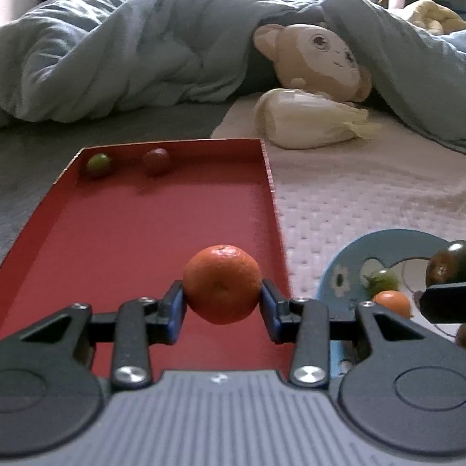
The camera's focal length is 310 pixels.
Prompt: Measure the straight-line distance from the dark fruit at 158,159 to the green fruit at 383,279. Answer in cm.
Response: 27.6

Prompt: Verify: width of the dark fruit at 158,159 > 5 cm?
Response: no

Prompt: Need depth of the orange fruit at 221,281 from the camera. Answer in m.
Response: 0.136

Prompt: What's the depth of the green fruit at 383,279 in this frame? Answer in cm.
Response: 22.2

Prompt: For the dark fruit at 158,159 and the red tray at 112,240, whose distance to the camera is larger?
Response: dark fruit

